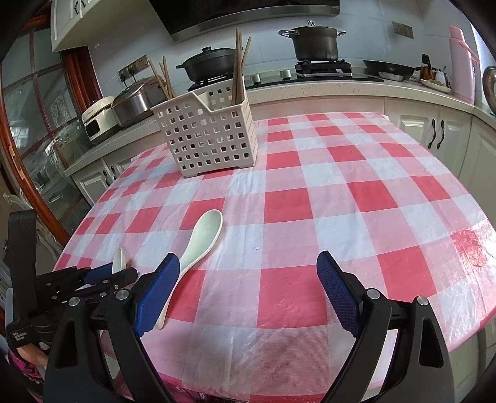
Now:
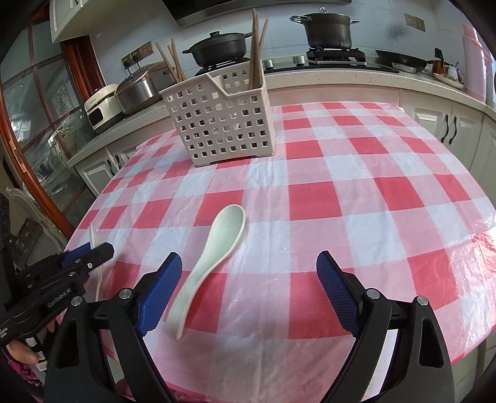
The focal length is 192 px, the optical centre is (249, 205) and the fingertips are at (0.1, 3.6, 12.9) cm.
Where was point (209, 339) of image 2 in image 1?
[187, 327]
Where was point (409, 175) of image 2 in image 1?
[384, 178]
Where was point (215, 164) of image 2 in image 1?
[202, 175]
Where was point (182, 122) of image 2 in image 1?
[171, 136]
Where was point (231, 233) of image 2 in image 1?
[210, 235]
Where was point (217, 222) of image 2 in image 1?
[198, 225]
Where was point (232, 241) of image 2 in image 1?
[210, 241]
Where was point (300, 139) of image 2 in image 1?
[281, 150]
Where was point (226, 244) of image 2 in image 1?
[205, 245]
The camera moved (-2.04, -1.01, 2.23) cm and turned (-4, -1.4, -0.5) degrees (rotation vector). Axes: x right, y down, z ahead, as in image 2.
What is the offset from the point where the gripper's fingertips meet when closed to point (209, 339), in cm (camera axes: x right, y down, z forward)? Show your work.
Match in image 1: (187, 327)
Lens distortion: too large to triangulate
Depth ≈ 12.6 cm
Right of the camera ≈ -3.2 cm
Down from the camera ≈ 11.0 cm
From the fingertips = (right, down, depth) - fingertips = (-3.2, 11.0, 12.6) - (0.1, 3.6, 12.9) = (-3.3, 7.4, -0.3) cm
Is that point where the fingertips would close? no
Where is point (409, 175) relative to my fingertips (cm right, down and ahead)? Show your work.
Match in image 1: (384, 178)
Lens distortion: too large to triangulate
Depth ≈ 19.3 cm
Right of the camera ≈ 22.1 cm
Down from the camera ≈ -4.1 cm
From the fingertips = (right, down, depth) - fingertips = (22.1, -4.1, 19.3) - (0.1, 3.6, 12.9) = (22.0, -7.7, 6.4) cm
Is that point where the fingertips would close? no
